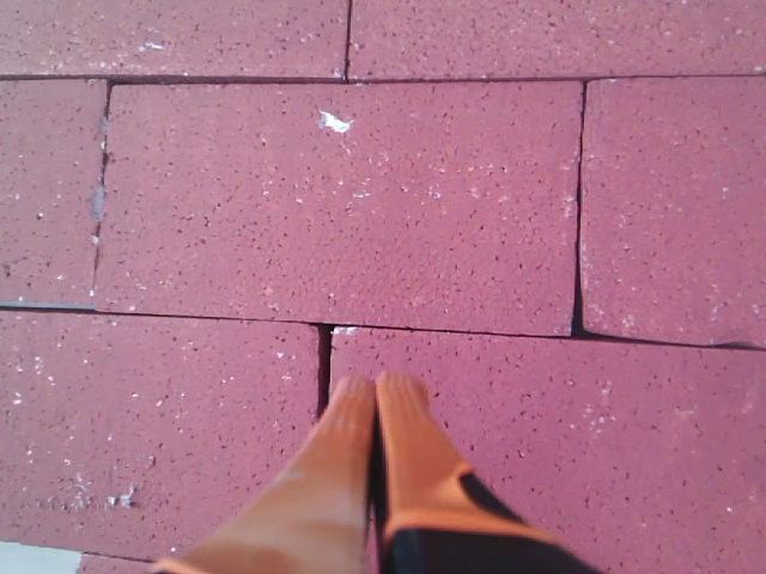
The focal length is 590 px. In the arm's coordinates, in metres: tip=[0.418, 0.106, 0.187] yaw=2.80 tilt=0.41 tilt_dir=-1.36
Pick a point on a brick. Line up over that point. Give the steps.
Brick: at (674, 242)
Spot straight below the gripper: (450, 327)
Gap right in the image ~ 0.097 m
Gap up in the image ~ 0.041 m
Image right, in the arm's axes = (cos(yaw), sin(yaw)) = (cos(2.80), sin(2.80)) = (-0.942, 0.335)
Image up, in the arm's axes = (-sin(yaw), cos(yaw)) = (-0.335, -0.942)
Move = gap right * image right + gap up * image up = 0.097 * (-0.942, 0.335) + 0.041 * (-0.335, -0.942) = (-0.105, -0.006) m
Goal = tip + move = (0.418, 0.106) + (-0.105, -0.006) = (0.313, 0.100) m
Distance to move = sqrt((-0.105)**2 + (-0.006)**2) = 0.105 m
Lined up before moving (within 0.02 m)? 0.105 >= 0.02, so no
